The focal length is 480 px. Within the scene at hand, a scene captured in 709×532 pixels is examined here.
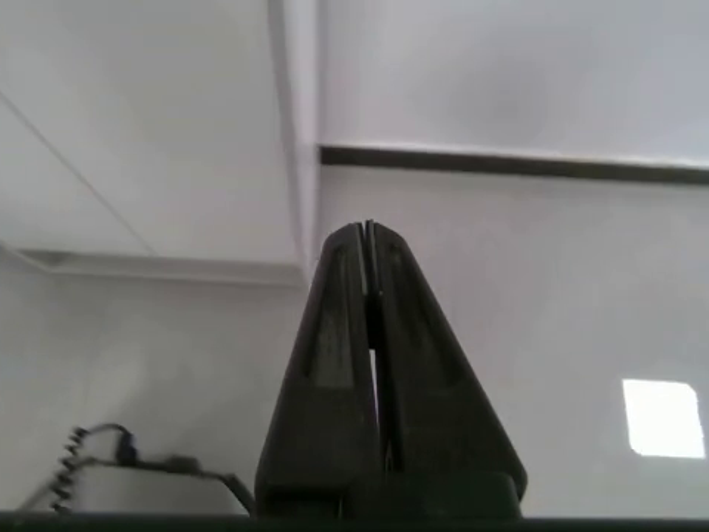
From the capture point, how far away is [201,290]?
3.229 ft

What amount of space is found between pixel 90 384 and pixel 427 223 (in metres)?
0.758

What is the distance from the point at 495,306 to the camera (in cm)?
102.2

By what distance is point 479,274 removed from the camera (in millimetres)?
1033

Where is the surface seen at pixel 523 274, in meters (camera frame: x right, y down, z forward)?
(0.354, 0.017, 1.042)

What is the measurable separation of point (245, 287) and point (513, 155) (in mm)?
662

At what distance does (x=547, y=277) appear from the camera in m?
1.045

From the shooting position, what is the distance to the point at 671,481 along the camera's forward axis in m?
0.978

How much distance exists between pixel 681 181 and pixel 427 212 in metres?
0.580

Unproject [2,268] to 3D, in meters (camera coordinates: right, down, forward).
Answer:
(-0.727, 0.005, 0.955)

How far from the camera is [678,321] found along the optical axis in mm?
1052

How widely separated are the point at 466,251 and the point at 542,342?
24.1 centimetres

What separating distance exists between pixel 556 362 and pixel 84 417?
94.4cm

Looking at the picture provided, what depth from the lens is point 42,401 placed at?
911mm

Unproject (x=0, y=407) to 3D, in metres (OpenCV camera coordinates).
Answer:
(-0.688, 0.275, 0.901)

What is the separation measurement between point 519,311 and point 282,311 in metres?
0.489

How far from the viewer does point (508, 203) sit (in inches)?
42.27

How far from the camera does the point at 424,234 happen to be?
3.408 ft
